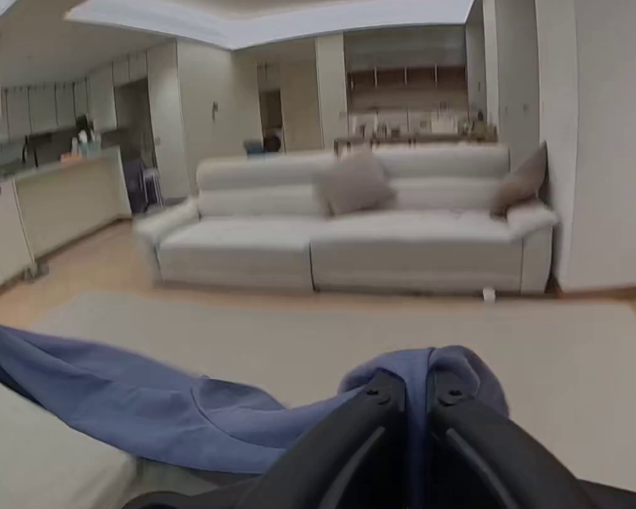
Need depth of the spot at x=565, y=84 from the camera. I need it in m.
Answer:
1.23m
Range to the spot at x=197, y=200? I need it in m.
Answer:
2.82m
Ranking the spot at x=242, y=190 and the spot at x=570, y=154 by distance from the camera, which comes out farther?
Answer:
the spot at x=242, y=190
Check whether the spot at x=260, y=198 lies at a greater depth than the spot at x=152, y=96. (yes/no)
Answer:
no
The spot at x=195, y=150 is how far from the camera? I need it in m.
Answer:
5.12m
